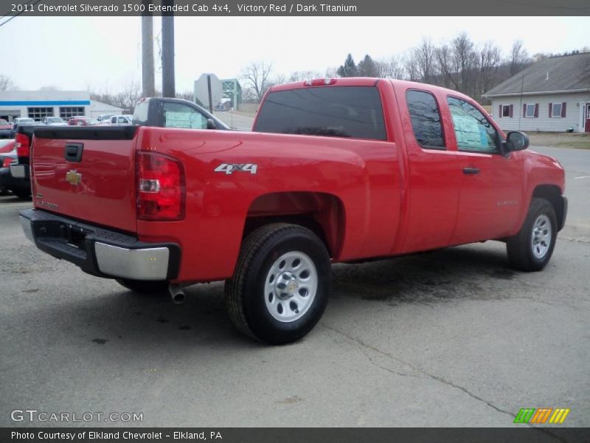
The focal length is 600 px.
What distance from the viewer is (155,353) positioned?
4.28 metres

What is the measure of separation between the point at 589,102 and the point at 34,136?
48.1 meters

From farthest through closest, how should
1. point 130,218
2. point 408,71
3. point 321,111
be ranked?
point 408,71 > point 321,111 > point 130,218

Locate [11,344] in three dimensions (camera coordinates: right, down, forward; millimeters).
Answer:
(-2067, 895, 4375)

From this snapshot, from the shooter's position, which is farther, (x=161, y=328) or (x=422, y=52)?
(x=422, y=52)

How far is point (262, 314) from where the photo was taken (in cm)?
416

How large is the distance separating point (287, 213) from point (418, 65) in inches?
1157

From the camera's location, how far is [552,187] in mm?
7074

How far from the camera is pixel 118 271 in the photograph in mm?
3756

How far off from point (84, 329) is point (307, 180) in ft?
6.99

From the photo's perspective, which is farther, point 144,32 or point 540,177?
point 144,32

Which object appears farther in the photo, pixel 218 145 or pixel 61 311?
pixel 61 311

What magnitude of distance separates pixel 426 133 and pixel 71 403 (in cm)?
369

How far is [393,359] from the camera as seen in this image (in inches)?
167

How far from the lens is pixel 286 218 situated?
481 centimetres

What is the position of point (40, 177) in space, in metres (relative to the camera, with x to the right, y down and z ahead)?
(-2.04, -0.35, 4.81)

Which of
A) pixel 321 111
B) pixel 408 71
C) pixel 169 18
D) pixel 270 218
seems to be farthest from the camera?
pixel 408 71

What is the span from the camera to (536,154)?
677 centimetres

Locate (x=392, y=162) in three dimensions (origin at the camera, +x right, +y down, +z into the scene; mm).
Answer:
(808, -491, 4965)

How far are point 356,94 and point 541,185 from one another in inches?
111

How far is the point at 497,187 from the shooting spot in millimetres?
6082

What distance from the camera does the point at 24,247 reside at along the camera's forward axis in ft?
25.3

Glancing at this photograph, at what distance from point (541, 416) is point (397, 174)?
2234 mm
